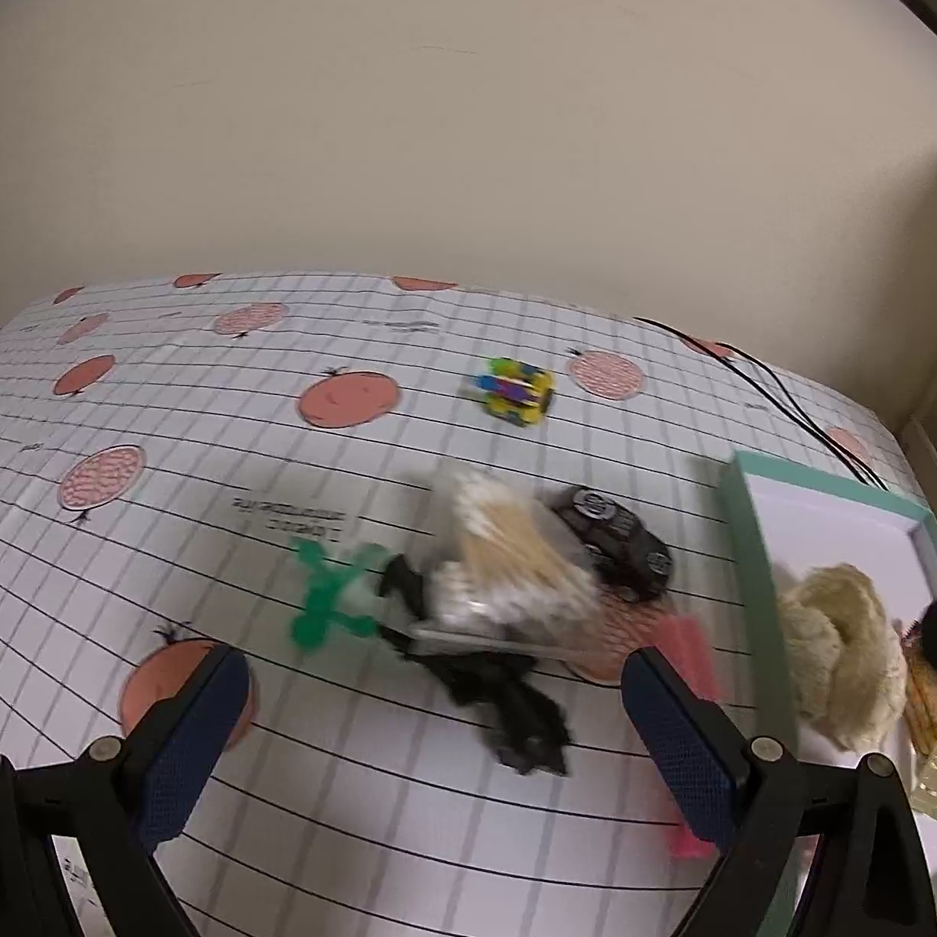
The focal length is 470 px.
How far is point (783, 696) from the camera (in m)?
0.153
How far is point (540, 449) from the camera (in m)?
0.280
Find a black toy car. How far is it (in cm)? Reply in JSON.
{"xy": [618, 541], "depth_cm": 20.4}
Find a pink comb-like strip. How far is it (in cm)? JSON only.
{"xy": [687, 659], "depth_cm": 16.9}
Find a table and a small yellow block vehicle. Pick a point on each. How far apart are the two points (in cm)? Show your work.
Table: pixel (129, 468), depth: about 26.6 cm
Small yellow block vehicle: pixel (515, 388), depth: about 27.0 cm
Difference across the image: about 25.5 cm
Depth difference = 27.0 - 26.6 = 0.4 cm
Total distance = sqrt(difference across the image^2 + depth difference^2) = sqrt(25.5^2 + 0.4^2) = 25.5 cm
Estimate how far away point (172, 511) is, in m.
0.243
